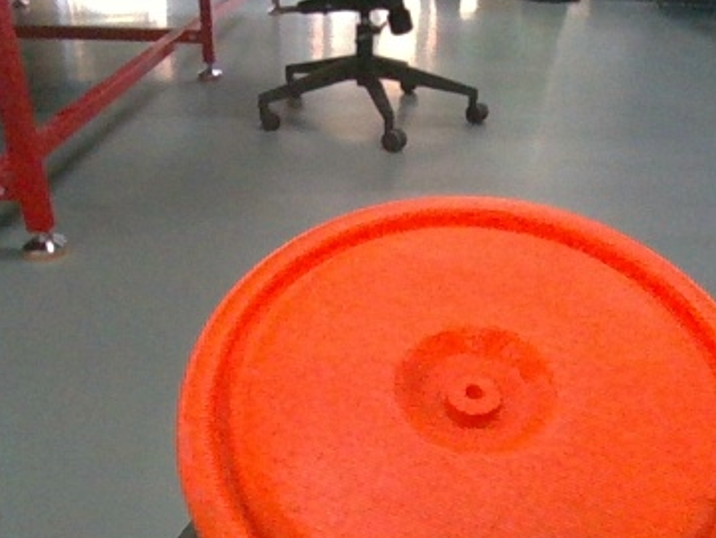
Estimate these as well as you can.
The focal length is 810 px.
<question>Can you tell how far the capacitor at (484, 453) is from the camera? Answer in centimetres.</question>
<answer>6.3</answer>
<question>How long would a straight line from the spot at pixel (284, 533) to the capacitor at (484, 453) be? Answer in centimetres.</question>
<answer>1.7</answer>
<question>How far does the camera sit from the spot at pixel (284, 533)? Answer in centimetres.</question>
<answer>6.0</answer>
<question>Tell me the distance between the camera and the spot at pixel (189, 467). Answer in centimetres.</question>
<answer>6.3</answer>
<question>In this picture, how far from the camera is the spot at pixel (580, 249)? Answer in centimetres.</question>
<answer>7.2</answer>
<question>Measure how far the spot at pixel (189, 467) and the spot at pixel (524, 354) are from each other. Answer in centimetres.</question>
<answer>2.9</answer>
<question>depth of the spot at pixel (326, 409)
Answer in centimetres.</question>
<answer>6.4</answer>
